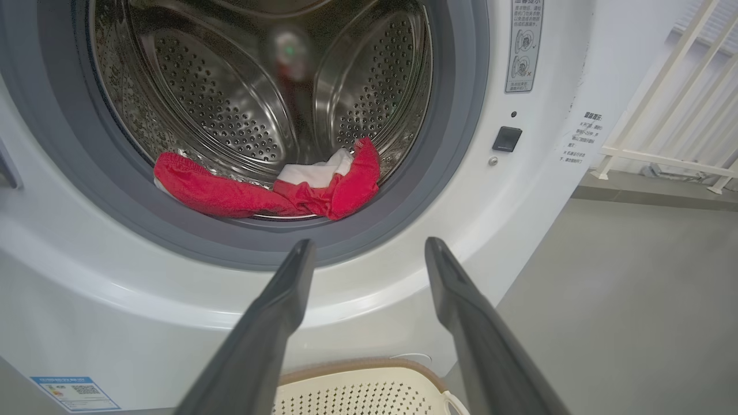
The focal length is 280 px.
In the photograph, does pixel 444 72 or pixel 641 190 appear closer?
pixel 444 72

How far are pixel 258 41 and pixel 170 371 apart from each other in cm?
47.0

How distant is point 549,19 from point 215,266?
362 mm

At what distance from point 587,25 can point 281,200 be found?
0.33 meters

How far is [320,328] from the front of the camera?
13.41 inches

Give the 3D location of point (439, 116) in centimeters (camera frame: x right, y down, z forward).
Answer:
(6.2, -7.7, 24.9)

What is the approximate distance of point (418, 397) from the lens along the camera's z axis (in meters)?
0.41

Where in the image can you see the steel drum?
(231, 109)

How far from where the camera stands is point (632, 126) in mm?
1248

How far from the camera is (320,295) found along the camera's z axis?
334 mm

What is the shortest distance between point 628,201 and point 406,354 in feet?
5.03

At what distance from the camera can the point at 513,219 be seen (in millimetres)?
293

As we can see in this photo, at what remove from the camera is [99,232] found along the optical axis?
231 millimetres

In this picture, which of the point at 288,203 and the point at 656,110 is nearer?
the point at 288,203

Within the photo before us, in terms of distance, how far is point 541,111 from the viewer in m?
0.24

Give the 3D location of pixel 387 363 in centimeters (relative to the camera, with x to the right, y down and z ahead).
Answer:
(2.5, 23.1, 39.7)

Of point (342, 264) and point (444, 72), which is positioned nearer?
point (444, 72)

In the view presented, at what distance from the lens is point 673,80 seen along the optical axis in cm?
114.2
